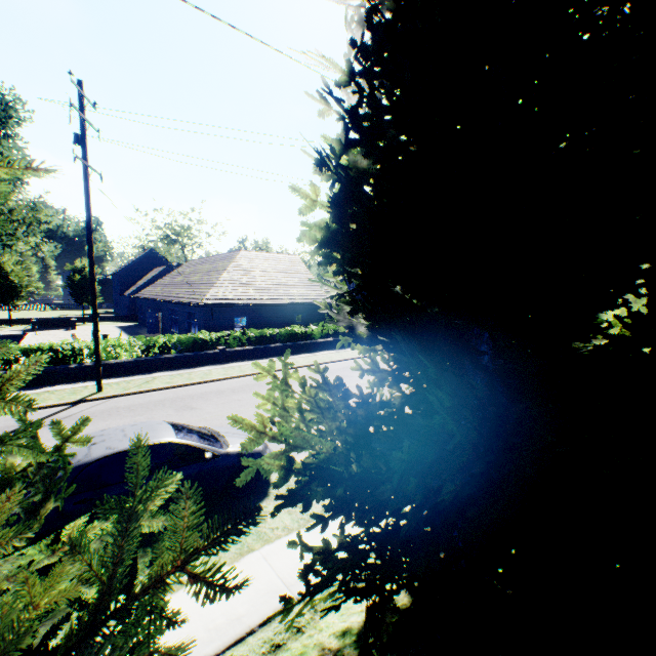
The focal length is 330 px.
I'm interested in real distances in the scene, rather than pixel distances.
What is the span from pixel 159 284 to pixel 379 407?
39479 mm

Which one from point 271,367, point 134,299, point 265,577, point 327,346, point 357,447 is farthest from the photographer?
point 134,299

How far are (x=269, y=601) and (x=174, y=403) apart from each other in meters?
9.67

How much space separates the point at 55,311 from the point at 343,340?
75150 millimetres

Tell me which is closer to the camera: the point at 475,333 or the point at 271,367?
the point at 475,333

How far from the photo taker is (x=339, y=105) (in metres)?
3.17

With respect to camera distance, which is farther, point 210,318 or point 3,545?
point 210,318

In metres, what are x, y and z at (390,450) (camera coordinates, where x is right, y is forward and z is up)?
(0.67, 3.56, -1.33)

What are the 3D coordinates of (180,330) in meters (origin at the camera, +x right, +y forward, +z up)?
(-11.72, 26.14, -0.20)

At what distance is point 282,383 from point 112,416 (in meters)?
10.4

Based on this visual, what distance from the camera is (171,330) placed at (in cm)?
2842

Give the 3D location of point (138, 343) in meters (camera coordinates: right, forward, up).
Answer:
(-10.26, 17.80, -0.86)

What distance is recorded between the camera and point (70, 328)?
116ft

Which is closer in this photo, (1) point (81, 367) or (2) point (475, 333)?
(2) point (475, 333)

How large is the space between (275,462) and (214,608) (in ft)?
10.7

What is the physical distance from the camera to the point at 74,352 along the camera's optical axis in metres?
15.6

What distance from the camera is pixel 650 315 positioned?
279 centimetres

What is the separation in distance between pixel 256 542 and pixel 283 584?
3.20 ft

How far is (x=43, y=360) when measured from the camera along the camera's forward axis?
2014mm

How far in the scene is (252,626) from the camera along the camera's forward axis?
4.23m

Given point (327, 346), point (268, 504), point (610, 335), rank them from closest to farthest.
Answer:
point (610, 335) → point (268, 504) → point (327, 346)

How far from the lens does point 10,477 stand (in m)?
2.25

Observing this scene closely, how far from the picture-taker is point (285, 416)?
12.3ft
